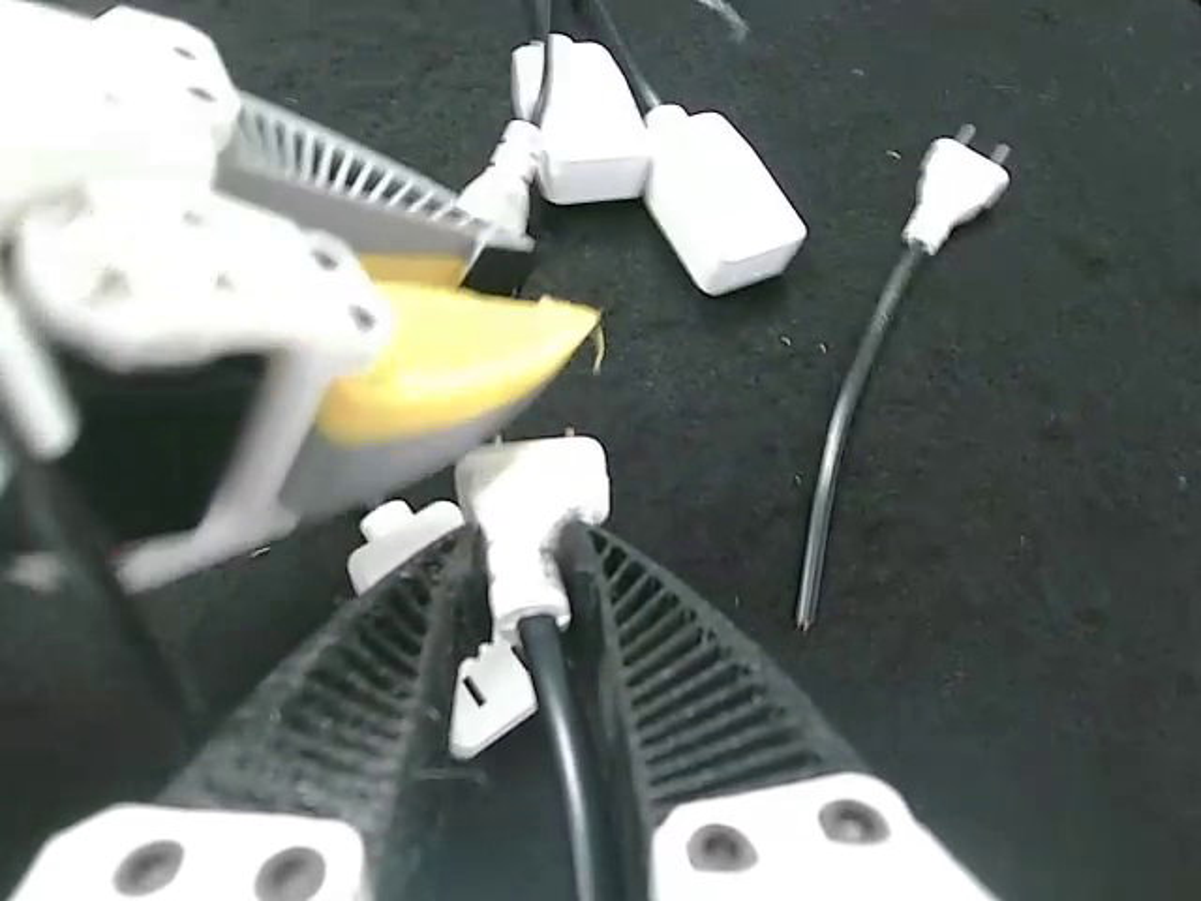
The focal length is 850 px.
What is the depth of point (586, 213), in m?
0.25
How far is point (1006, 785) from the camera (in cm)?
19.8
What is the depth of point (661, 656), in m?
0.10
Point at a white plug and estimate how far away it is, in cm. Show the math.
Pixel: (723, 214)
Edges: (653, 108), (766, 279)
Size in the image = sqrt((766 - 653)**2 + (279 - 108)**2) = 205 px
Real size ~ 6.0 cm
Distance from the camera = focal length * real size / size in the image = 850 * 6.0 / 205 = 24.9 cm
